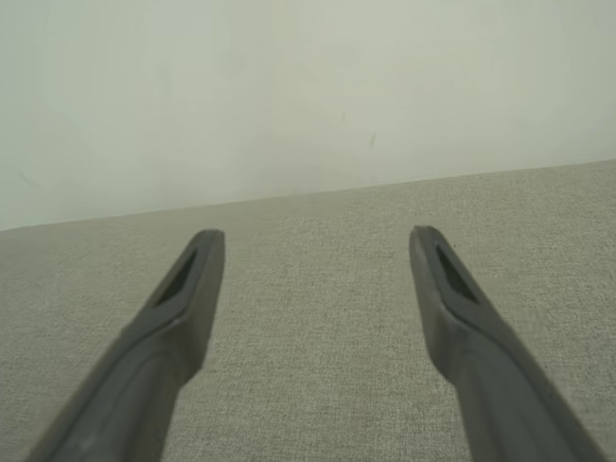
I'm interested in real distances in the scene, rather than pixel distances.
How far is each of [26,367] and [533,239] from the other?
339mm

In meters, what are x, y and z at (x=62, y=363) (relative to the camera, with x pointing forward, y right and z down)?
(0.307, -0.155, 0.083)

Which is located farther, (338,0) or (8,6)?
(8,6)

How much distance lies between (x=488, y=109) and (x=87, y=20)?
20.29 inches

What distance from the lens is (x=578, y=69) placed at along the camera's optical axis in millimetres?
479

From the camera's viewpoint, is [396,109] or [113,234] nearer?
[113,234]

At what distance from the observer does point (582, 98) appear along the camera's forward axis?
49.2 cm

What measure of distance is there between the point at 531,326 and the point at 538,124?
1.180 ft

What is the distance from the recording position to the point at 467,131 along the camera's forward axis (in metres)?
0.542

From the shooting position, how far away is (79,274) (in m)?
0.409

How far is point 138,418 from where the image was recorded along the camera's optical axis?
2.71 inches

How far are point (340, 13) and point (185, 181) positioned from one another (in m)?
0.318

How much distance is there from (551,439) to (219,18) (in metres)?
0.576

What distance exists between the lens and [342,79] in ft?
1.792

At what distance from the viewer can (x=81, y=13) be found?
1.914ft

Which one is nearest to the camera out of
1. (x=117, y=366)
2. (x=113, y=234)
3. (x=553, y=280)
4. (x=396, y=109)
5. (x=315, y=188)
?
(x=117, y=366)

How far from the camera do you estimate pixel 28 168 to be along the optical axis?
0.728 m

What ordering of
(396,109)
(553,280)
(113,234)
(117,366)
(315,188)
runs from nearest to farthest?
1. (117,366)
2. (553,280)
3. (113,234)
4. (396,109)
5. (315,188)

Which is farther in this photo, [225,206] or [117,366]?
[225,206]

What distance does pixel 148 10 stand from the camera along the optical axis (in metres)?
0.561

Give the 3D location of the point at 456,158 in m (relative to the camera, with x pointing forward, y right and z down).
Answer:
(0.562, 0.183, -0.089)

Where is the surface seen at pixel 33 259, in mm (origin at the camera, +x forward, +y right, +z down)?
(467, -268, 28)

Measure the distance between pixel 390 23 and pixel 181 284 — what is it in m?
0.491
